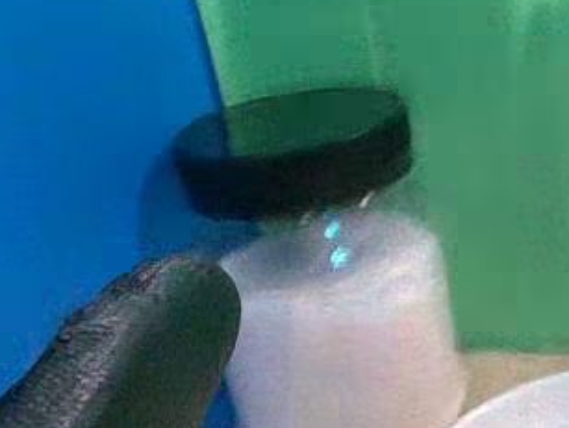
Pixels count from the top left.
How far does the camera sit from the surface at (164, 19)?
(a) 27.6 in
(b) 3.4 in
(c) 13.7 in
(d) 6.8 in
(c)
If I'm looking through this camera, how far away is the surface at (477, 95)?
(a) 13.5 in
(b) 51.5 in
(c) 26.4 in
(d) 100.6 in
(a)
From where this photo was taken, how far away is the surface at (514, 302)?
(a) 26.8 in
(b) 15.0 in
(b)
Determine whether the surface at (191, 384) is positioned at a distance of less than 2 in from the camera.
(a) No
(b) Yes
(a)
I'd like the distance from the camera to the surface at (547, 299).
(a) 9.8 in
(b) 14.8 in
(b)
